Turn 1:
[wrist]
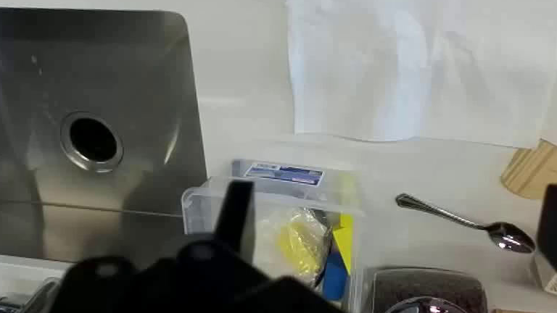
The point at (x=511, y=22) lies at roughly 0.515 meters from the camera.
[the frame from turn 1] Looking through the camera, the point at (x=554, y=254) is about 0.151 meters away.
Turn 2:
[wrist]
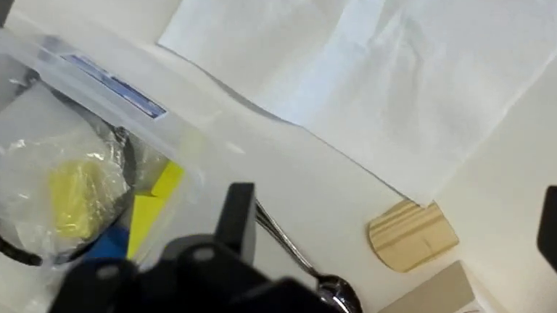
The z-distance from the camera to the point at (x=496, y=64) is 0.420 meters.
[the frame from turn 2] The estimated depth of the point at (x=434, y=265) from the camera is 0.489 meters.
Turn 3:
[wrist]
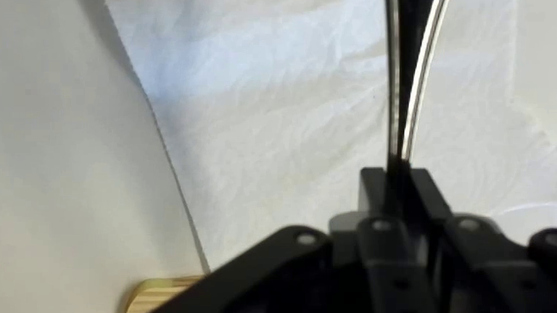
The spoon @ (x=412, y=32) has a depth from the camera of 0.137 meters.
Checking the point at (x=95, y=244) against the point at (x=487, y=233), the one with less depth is the point at (x=487, y=233).
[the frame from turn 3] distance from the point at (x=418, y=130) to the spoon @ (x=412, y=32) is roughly 0.146 meters
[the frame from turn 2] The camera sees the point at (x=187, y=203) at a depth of 0.498 meters.
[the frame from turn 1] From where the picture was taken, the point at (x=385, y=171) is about 0.634 meters away.
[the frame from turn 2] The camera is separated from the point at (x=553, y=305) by 0.491 meters.
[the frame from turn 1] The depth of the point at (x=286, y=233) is 0.683 meters.
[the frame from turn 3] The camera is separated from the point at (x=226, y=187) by 0.269 meters.
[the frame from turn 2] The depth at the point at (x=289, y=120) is 0.457 meters.
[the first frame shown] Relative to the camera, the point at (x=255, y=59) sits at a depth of 0.598 meters.
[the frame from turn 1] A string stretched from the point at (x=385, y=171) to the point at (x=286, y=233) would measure 0.151 meters.
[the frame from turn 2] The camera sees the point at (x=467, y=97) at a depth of 0.432 meters.
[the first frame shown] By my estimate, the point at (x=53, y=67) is 0.725 meters from the camera.
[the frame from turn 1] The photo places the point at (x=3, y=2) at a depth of 0.642 meters.
